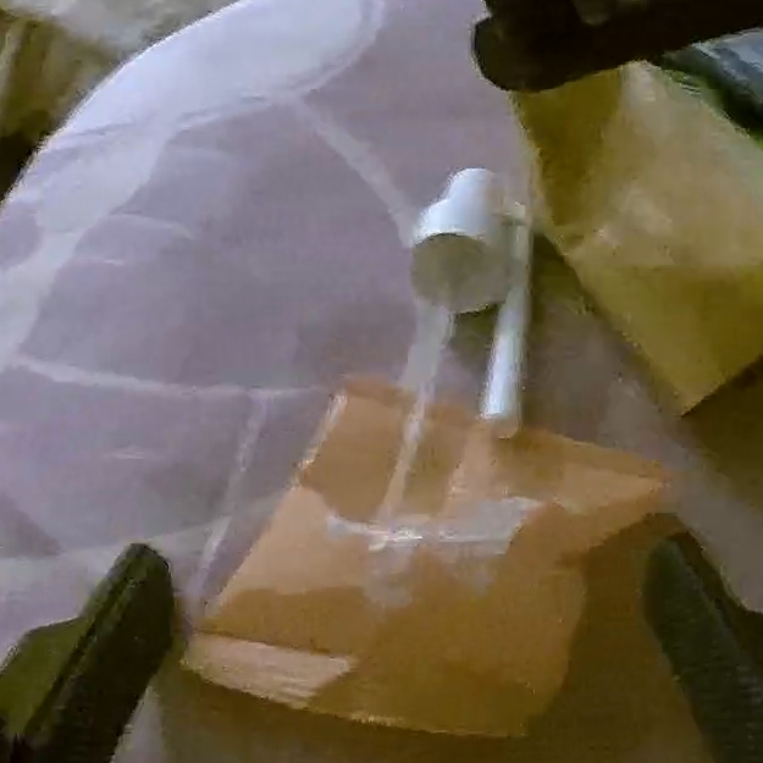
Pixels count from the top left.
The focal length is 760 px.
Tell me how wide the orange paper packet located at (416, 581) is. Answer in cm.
Close to 5.8 cm.
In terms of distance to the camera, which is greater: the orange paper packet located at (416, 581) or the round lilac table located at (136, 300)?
The round lilac table lies farther out.
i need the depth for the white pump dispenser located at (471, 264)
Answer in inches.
It's about 6.5 in away.
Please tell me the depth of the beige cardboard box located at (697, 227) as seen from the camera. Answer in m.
Depth: 0.152 m.
